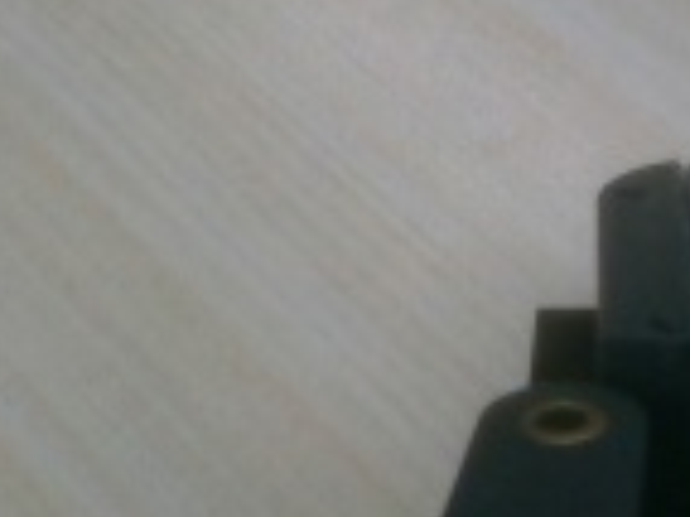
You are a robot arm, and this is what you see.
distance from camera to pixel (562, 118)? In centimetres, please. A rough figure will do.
14 cm.
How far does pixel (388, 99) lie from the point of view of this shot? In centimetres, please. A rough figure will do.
14 cm.
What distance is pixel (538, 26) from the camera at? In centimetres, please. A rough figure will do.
14 cm.
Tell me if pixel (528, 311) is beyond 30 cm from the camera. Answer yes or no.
No.
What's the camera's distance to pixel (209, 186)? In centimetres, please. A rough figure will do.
15 cm.
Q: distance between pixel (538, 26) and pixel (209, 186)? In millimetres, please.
48 mm.
